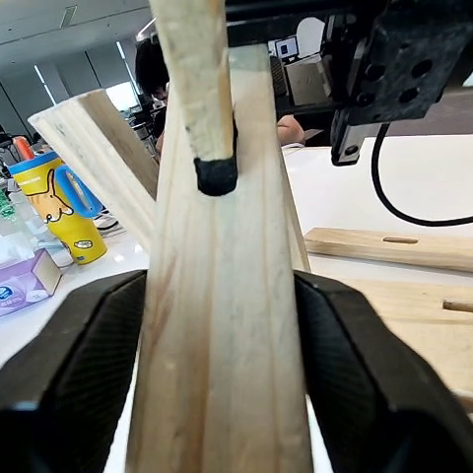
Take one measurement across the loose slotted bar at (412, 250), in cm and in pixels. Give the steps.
Physical span ≈ 3.3 cm
Edge pixels: (412, 265), (414, 235)
Span in the image = √((414 − 412)² + (265 − 235)²) = 30 px
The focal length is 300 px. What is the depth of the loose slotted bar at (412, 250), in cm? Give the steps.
Depth = focal length × physical span / span in the image = 300 × 3.3 / 30 = 33.0 cm
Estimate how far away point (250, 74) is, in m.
0.12
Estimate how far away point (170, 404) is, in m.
0.07
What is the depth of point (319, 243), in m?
0.36
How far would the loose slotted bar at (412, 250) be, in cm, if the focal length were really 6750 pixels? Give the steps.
Depth = focal length × physical span / span in the image = 6750 × 3.3 / 30 = 742.5 cm
